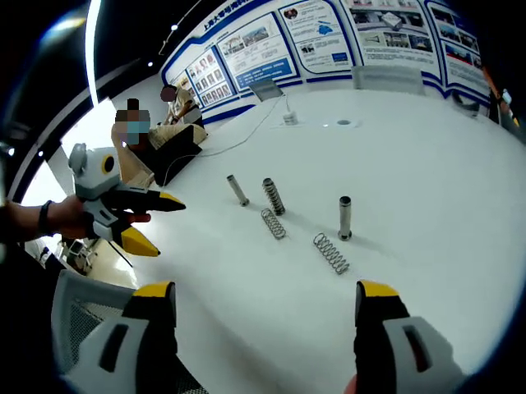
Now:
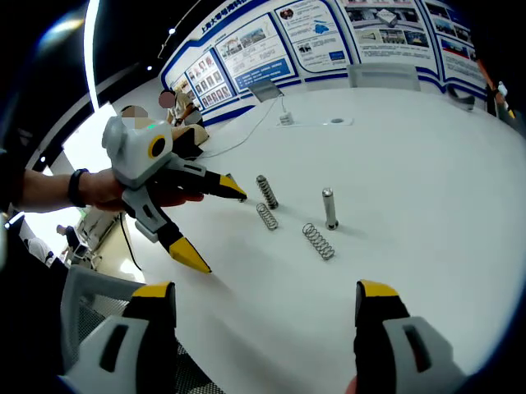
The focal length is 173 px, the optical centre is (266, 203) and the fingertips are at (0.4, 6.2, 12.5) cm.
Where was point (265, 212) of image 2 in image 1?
[270, 218]
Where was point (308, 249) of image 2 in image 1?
[319, 261]
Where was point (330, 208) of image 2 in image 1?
[346, 219]
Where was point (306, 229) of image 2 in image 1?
[318, 240]
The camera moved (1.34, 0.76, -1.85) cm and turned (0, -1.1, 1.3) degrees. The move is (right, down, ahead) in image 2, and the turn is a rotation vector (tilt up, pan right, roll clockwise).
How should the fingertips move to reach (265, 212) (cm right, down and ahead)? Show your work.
Same point in image 1: (270, 218)
Lens distortion: small
With the camera's turn undone = (270, 218) rotated by (0, 1.1, -1.3) degrees = (274, 218)
Shift in x = 274 - 265 = 9 px, too small to triangulate
Estimated depth: about 25.7 cm
Right of the camera = (x - centre x) * depth / focal length = (265 - 266) * 25.7 / 173 = -0.1 cm
Down from the camera = (y - centre y) * depth / focal length = (212 - 203) * 25.7 / 173 = 1.3 cm
From the fingertips = (right, down, depth) - fingertips = (-0.1, 1.3, 25.7) - (0.4, 6.2, 12.5) = (-0.5, -4.9, 13.2) cm
Between the fingers? no
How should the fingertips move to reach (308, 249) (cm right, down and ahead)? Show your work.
Same point in image 1: (319, 261)
Lens distortion: too large to triangulate
Estimated depth: about 19.4 cm
Right of the camera: about 5.0 cm
Down from the camera: about 5.5 cm
From the fingertips = (right, down, depth) - fingertips = (5.0, 5.5, 19.4) - (0.4, 6.2, 12.5) = (4.6, -0.7, 6.9) cm
Between the fingers? no
